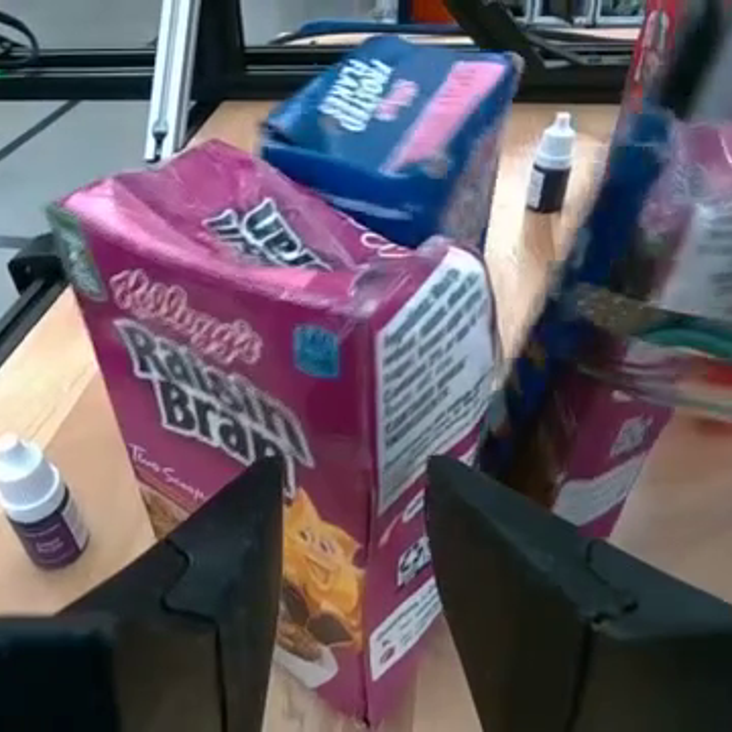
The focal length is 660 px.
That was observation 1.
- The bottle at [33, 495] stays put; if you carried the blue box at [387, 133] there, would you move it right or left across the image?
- Left
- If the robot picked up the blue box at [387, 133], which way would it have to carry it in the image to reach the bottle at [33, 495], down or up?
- Down
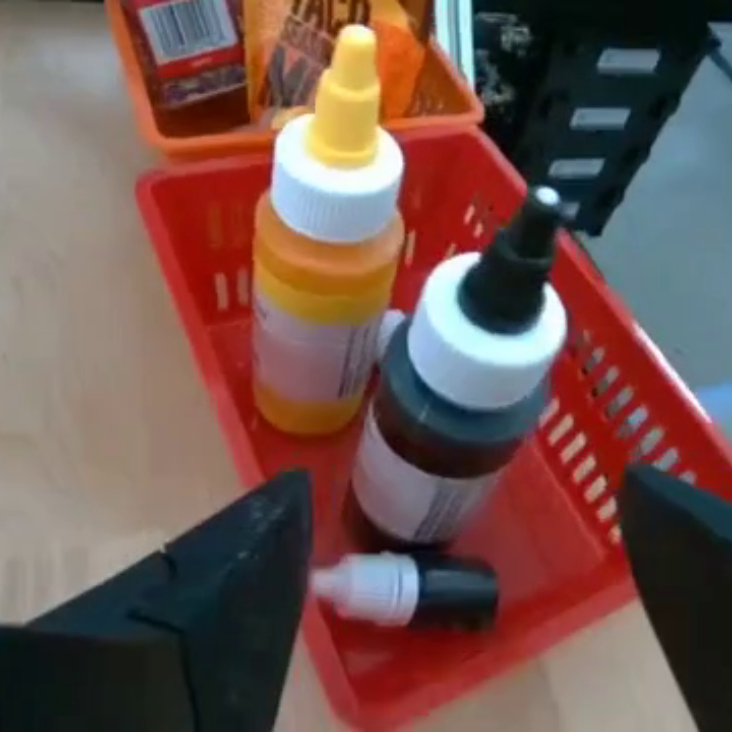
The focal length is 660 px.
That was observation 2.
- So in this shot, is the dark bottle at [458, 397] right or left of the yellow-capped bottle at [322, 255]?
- Right
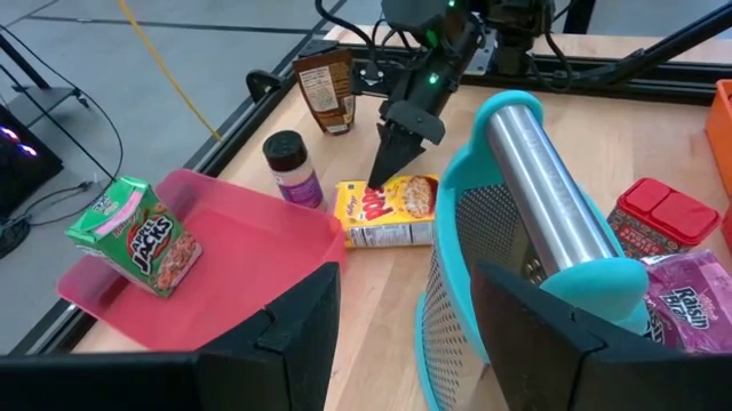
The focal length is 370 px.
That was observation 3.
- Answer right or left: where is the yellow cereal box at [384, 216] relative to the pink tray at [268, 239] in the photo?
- Right
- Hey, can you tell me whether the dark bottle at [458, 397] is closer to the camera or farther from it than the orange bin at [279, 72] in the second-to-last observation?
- Closer
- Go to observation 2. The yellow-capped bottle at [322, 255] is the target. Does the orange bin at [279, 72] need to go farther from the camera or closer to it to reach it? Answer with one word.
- Closer
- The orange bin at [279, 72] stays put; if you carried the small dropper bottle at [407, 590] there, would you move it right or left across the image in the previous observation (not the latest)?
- Left
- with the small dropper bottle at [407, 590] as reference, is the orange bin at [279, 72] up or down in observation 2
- Up
